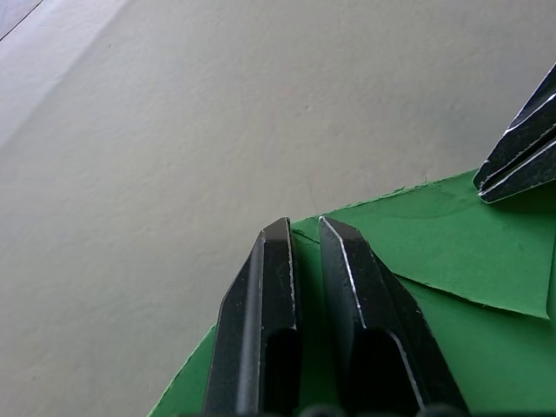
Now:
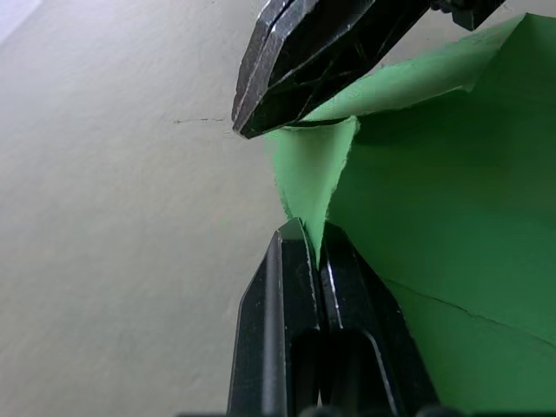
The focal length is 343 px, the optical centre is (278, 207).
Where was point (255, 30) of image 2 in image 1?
moved
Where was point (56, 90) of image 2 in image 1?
[93, 217]
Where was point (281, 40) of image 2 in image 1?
moved
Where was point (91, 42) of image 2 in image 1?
[135, 133]
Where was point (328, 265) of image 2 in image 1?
on the gripper
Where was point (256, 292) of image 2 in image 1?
on the gripper
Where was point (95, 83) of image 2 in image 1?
[157, 209]
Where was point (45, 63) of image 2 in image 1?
[66, 166]
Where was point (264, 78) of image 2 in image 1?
moved
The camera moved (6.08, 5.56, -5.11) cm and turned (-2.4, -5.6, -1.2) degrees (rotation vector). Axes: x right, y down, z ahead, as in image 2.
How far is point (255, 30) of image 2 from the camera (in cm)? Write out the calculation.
Same point in image 1: it moved, so can't triangulate
Estimated depth ≈ 9.2 cm
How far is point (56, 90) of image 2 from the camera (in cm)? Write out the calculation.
Same point in image 1: (93, 217)
Lens distortion: small
Without the rotation = (93, 217) rotated by (2.4, 5.6, 1.2) degrees = (134, 199)
Parallax in y = 199 − 90 = 109 px
Pixels from centre = 199 − 207 = -8 px
Depth = (focal length × move down − pixels from centre × move ahead) / parallax = (343 × 5.56 − (-8) × (-5.11)) / 109 = (1907.08 − 40.88) / 109 = 1866.2 / 109 = 17.1 cm
